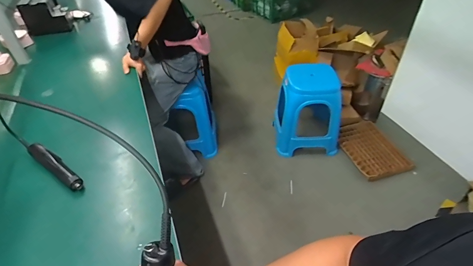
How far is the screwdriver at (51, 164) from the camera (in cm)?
71.3
